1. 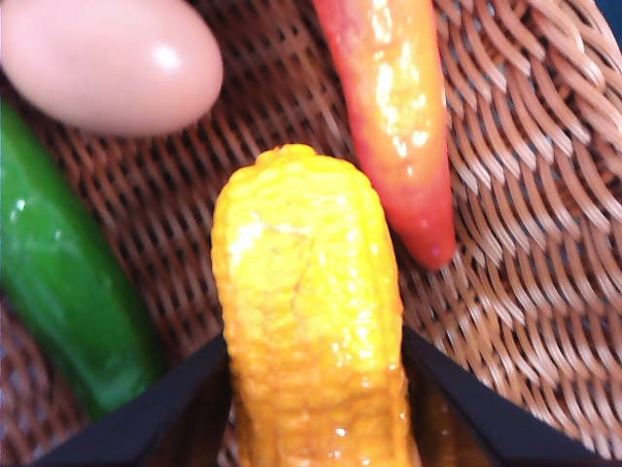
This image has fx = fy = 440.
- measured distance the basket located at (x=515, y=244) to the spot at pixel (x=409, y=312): 4.0 cm.
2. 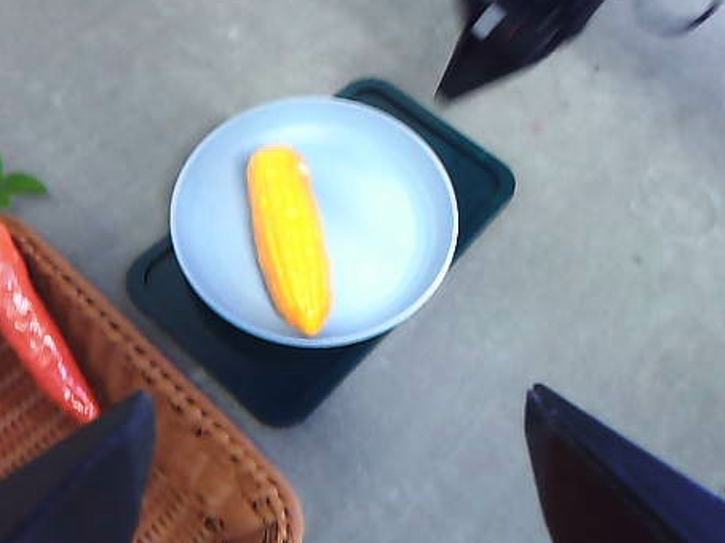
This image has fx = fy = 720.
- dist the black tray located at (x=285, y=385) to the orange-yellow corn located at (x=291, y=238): 9.8 cm.
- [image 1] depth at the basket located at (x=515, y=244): 13.0 cm.
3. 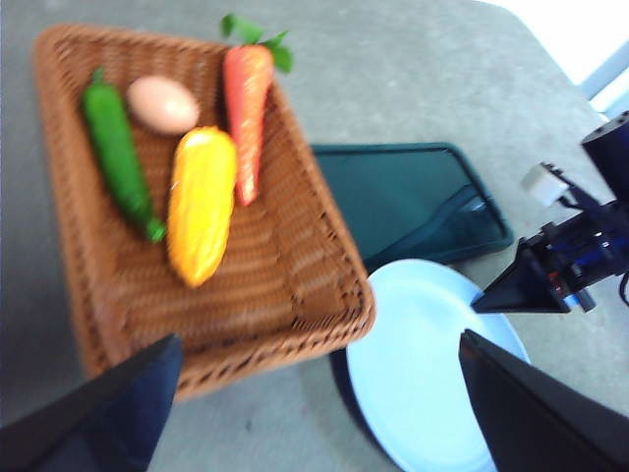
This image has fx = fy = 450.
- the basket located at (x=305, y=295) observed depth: 36.5 cm.
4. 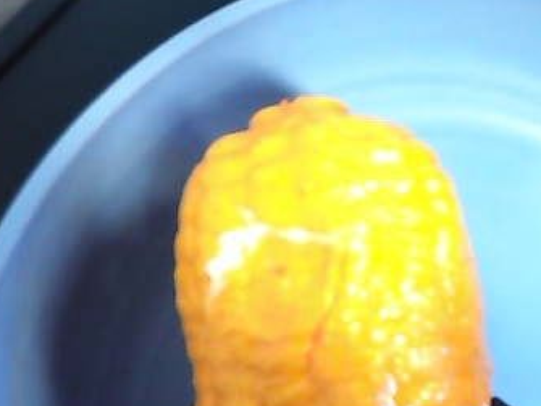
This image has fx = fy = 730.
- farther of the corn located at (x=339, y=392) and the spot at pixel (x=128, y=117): The spot at pixel (x=128, y=117).
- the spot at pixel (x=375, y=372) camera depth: 8.9 cm.
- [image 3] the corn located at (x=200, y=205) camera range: 32.6 cm.
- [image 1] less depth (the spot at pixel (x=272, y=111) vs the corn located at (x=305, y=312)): The corn located at (x=305, y=312).
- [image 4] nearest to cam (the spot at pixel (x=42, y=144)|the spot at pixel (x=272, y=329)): The spot at pixel (x=272, y=329).
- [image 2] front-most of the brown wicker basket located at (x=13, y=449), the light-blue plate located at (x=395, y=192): The brown wicker basket.
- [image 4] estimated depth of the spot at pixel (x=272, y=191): 9.6 cm.
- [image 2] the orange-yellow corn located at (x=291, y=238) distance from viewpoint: 49.0 cm.
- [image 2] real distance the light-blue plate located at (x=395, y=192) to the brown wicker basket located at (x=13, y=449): 31.0 cm.
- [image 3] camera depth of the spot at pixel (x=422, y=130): 61.3 cm.
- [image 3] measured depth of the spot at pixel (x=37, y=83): 31.3 cm.
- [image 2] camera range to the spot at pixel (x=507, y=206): 55.8 cm.
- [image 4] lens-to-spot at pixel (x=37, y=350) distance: 13.9 cm.
